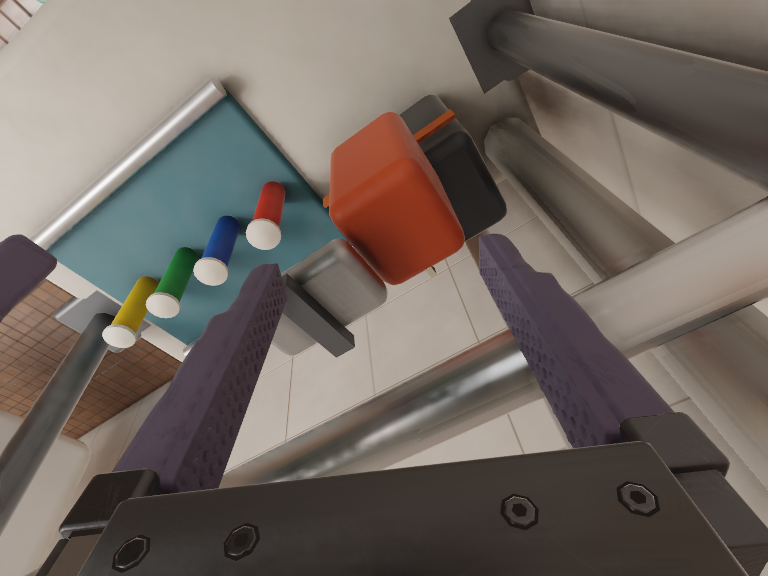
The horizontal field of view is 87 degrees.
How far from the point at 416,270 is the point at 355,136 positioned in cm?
10.6

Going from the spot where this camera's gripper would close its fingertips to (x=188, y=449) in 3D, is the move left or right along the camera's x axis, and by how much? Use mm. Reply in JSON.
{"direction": "left", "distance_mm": 39}

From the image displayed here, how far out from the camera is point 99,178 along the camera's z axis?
418mm

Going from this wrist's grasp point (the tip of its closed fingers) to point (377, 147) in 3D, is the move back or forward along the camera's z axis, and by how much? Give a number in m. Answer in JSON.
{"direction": "forward", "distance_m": 0.076}

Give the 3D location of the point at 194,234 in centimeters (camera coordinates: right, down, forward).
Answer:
(-22.3, -6.3, 48.0)

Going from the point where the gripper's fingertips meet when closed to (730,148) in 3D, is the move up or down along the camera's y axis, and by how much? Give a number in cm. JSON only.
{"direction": "up", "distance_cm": 4.5}

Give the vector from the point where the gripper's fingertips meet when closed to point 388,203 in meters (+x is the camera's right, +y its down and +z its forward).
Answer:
(0.004, -0.038, 0.055)

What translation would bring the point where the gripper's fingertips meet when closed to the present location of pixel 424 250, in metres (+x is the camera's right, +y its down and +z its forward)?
(0.026, -0.014, 0.077)

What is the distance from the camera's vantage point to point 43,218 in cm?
45.8

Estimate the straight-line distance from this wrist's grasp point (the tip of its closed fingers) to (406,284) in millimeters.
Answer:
1097

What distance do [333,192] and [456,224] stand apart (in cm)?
7.5

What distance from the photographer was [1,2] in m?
0.95

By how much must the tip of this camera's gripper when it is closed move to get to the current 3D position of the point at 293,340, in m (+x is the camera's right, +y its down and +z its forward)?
(-0.053, 0.040, 0.079)

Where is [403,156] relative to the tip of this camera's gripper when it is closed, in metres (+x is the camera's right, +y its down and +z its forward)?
(0.012, -0.062, 0.049)

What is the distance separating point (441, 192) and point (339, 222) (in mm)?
68

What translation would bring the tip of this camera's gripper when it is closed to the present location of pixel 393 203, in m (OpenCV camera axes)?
(0.007, -0.038, 0.055)

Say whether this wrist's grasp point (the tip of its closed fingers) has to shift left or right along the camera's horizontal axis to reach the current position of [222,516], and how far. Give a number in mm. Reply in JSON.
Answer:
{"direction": "left", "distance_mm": 21}

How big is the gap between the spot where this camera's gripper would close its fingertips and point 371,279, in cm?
6.2

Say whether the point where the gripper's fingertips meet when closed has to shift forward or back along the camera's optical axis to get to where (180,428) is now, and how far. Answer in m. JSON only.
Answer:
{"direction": "back", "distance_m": 0.080}

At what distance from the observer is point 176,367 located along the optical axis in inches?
68.71
